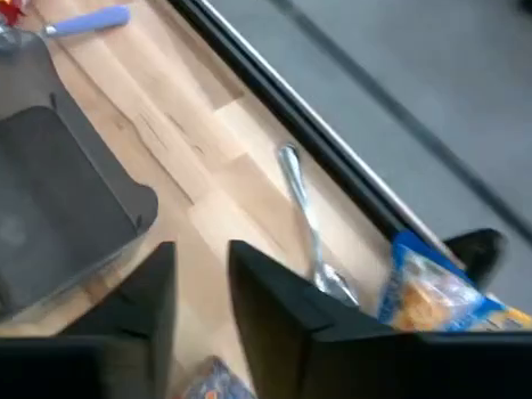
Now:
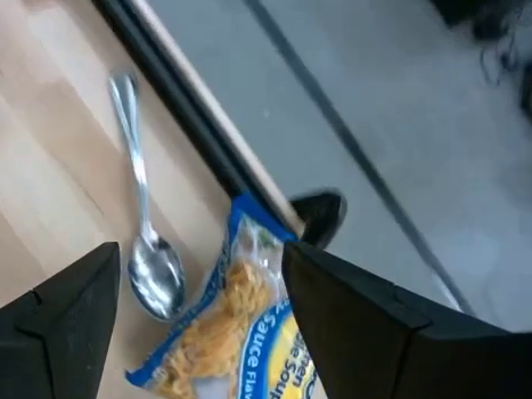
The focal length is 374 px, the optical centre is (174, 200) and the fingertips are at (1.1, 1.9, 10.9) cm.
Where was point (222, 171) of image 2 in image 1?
[379, 216]
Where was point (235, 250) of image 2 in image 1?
[404, 277]
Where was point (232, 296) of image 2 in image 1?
[412, 313]
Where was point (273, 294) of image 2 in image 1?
[450, 311]
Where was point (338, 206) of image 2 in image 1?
[498, 242]
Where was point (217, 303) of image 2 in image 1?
[397, 320]
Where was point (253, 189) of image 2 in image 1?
[410, 229]
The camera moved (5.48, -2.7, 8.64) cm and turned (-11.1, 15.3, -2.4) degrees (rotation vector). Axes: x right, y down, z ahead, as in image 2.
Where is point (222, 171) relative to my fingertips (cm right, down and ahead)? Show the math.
Same point in image 1: (379, 216)
Lens distortion: small
Corrected for the turn = (379, 216) rotated by (11.1, -15.3, 2.4) degrees = (265, 151)
Parallax in x = 265 - 222 = 43 px
Pixels from centre = 265 - 174 = 91 px
Depth = (focal length * move right - pixels from centre * move ahead) / parallax = (374 * 5.48 - 91 * 8.64) / 43 = (2049.52 - 786.24) / 43 = 1263.28 / 43 = 29.4 cm
Right of the camera = (x - centre x) * depth / focal length = (222 - 174) * 29.4 / 374 = 3.8 cm
Down from the camera = (y - centre y) * depth / focal length = (171 - 200) * 29.4 / 374 = -2.3 cm
From the fingertips = (right, down, depth) - fingertips = (3.8, -2.3, 29.4) - (1.1, 1.9, 10.9) = (2.7, -4.2, 18.5) cm
Is that point where the fingertips would close? no
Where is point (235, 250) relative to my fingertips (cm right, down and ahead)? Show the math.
Same point in image 1: (404, 277)
Lens distortion: small
Corrected for the turn = (404, 277) rotated by (11.1, -15.3, 2.4) degrees = (279, 205)
Parallax in y = 205 - 250 = -45 px
Pixels from centre = 205 - 200 = 5 px
Depth = (focal length * move down - pixels from centre * move ahead) / parallax = (374 * (-2.7) - 5 * 8.64) / (-45) = (-1009.8 - 43.2) / (-45) = -1053 / (-45) = 23.4 cm
Right of the camera = (x - centre x) * depth / focal length = (235 - 174) * 23.4 / 374 = 3.8 cm
Down from the camera = (y - centre y) * depth / focal length = (250 - 200) * 23.4 / 374 = 3.1 cm
From the fingertips = (right, down, depth) - fingertips = (3.8, 3.1, 23.4) - (1.1, 1.9, 10.9) = (2.7, 1.2, 12.5) cm
Is that point where the fingertips would close? no
